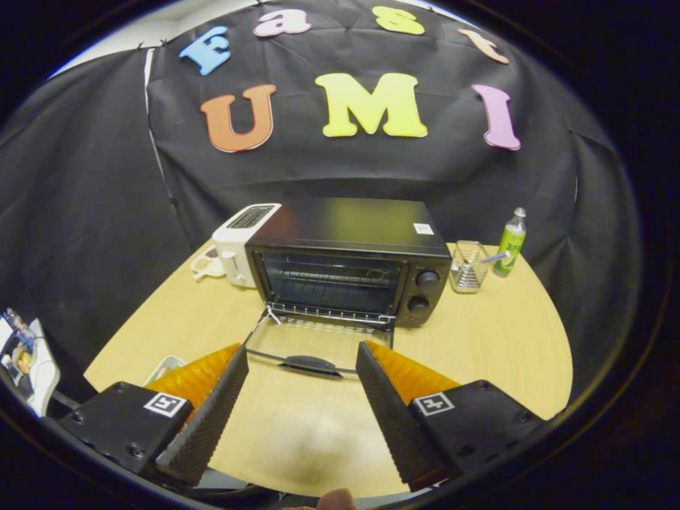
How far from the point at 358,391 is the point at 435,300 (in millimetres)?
216

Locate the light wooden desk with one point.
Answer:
(503, 354)

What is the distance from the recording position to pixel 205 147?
70.2 centimetres

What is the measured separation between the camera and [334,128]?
2.153 feet

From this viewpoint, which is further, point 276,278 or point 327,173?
point 327,173

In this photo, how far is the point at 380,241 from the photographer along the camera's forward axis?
36.1 centimetres

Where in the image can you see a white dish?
[165,367]

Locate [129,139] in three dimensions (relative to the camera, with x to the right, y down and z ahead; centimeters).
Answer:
(-84.1, -58.7, 53.4)

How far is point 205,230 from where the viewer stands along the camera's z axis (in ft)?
2.930

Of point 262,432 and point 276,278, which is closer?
point 262,432

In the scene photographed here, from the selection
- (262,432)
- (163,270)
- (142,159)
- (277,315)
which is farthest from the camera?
(163,270)

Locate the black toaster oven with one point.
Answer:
(349,262)

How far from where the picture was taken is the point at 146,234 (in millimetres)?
735

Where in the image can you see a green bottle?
(511,242)

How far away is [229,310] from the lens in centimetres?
46.5

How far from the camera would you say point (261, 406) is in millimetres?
276

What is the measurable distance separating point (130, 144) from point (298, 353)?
1.095 m

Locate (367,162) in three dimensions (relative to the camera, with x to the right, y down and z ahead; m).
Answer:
(0.098, -0.344, 0.701)

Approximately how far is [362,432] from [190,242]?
3.573 feet

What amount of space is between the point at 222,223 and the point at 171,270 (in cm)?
37.1

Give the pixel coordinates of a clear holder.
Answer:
(468, 268)

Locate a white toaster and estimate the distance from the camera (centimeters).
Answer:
(238, 244), 44.6 centimeters

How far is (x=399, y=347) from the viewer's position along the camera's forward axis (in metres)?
0.386
